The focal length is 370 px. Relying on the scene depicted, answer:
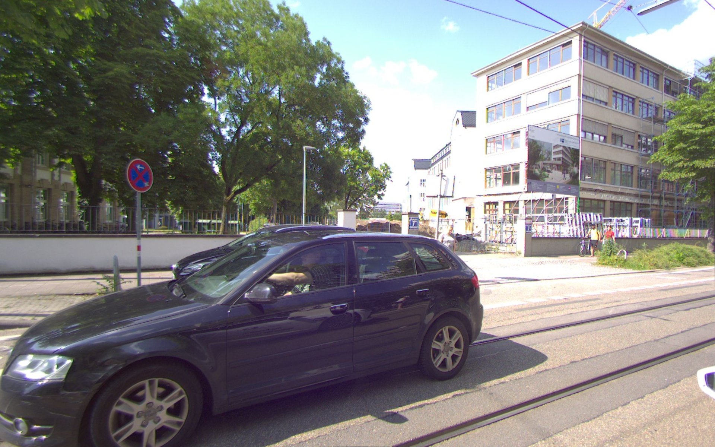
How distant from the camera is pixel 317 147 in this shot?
19.9 meters

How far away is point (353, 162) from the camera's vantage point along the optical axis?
42.9 meters

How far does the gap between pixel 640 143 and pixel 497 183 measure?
65.4 feet

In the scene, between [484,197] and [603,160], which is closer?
[603,160]

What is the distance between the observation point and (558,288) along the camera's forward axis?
354 inches

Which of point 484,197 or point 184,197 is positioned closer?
point 184,197

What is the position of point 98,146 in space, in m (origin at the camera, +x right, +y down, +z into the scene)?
(-13.15, -3.83, 18.42)

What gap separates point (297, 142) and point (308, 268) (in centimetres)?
1519

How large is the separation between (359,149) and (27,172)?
30959mm

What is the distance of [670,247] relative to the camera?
18.3 metres

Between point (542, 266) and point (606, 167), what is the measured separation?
33.2 metres

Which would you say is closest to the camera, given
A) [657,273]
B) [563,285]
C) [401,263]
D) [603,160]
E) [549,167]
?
[401,263]

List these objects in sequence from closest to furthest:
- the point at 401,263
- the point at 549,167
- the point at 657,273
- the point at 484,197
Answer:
the point at 401,263 < the point at 657,273 < the point at 549,167 < the point at 484,197

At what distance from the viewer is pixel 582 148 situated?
37.7 metres

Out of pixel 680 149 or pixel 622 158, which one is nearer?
pixel 680 149

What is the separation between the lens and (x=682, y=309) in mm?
6808

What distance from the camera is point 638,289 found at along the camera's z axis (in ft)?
29.7

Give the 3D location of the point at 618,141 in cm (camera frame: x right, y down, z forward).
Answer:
(3111, -978, 4412)

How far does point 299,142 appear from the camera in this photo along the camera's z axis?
17.9 meters

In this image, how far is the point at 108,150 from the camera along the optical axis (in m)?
16.6

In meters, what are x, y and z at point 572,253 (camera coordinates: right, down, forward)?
(11.46, 1.42, 19.77)

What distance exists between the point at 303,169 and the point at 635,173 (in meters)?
42.4

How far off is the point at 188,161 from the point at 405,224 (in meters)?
10.0
